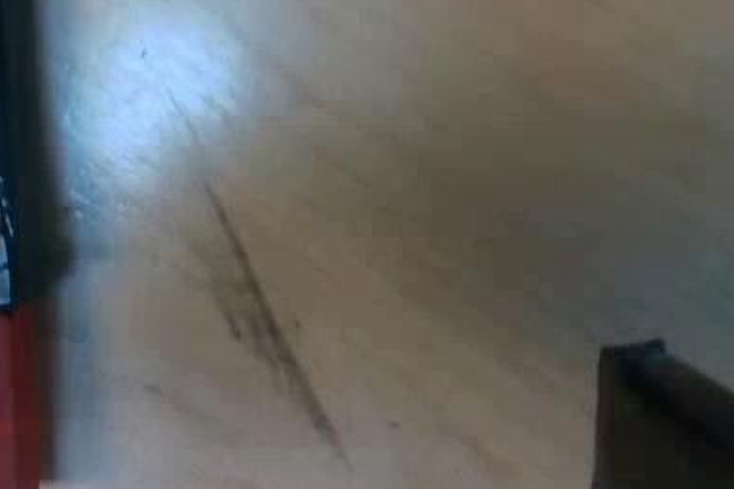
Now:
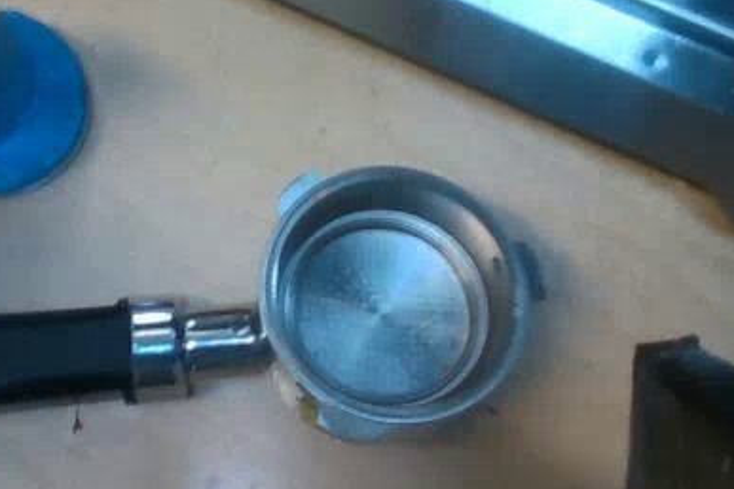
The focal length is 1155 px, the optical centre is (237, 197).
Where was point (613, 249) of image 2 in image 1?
out of view
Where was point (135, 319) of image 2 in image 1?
out of view
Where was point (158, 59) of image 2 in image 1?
out of view
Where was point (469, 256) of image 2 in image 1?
out of view
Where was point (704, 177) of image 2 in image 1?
out of view
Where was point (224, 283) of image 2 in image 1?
out of view
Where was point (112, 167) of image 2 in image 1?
out of view
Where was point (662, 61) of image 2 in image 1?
out of view
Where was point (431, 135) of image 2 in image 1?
out of view
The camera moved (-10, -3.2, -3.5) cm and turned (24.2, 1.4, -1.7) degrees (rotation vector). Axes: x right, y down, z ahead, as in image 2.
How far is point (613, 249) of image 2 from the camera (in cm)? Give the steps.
Match in image 1: out of view, so can't triangulate
Depth by eye: about 29.3 cm
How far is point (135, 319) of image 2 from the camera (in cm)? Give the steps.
Match in image 1: out of view, so can't triangulate
Depth by eye: about 27.3 cm
